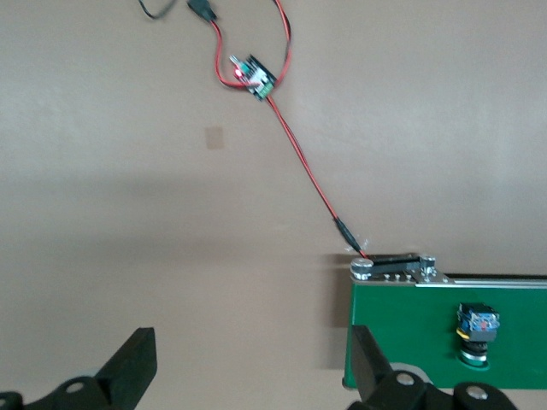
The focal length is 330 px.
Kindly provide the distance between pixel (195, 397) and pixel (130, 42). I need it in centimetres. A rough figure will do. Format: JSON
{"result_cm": 52}
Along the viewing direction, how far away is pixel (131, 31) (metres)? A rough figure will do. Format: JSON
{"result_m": 0.42}
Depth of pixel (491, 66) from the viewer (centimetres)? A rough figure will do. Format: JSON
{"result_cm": 44}
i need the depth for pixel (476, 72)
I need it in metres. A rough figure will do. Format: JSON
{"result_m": 0.44}
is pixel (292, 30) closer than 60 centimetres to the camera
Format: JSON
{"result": true}
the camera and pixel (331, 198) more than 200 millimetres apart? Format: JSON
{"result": true}
